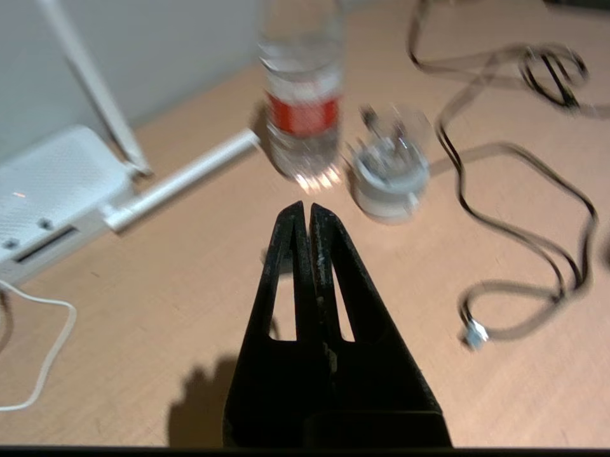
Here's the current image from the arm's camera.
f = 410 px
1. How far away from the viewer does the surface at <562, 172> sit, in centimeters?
41
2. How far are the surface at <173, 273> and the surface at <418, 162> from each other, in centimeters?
25
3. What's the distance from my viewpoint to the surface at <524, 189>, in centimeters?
40
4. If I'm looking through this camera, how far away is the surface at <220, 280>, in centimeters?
38
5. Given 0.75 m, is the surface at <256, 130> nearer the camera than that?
yes
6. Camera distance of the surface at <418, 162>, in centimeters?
35
